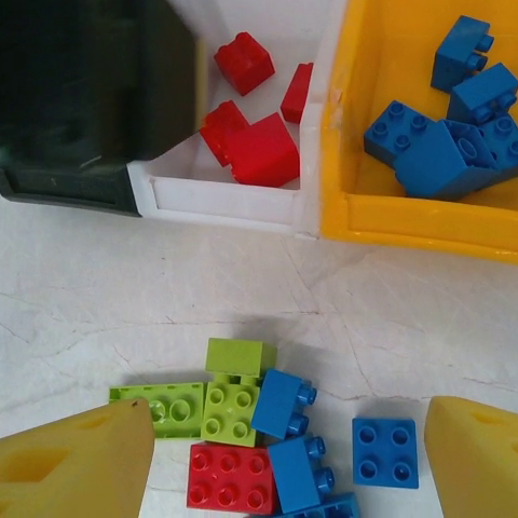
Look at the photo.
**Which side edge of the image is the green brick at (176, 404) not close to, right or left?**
right

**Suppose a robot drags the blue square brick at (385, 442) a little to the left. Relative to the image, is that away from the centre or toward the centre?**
toward the centre

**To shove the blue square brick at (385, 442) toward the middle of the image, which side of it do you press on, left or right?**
right

